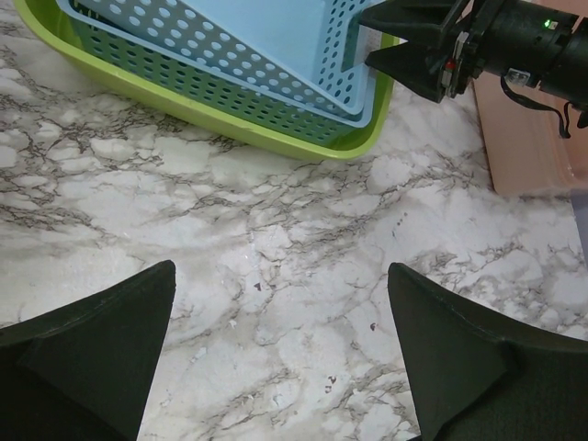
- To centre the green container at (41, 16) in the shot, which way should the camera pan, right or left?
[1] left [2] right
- 1
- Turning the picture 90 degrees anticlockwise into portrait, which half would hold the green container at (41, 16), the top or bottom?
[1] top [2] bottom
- 2
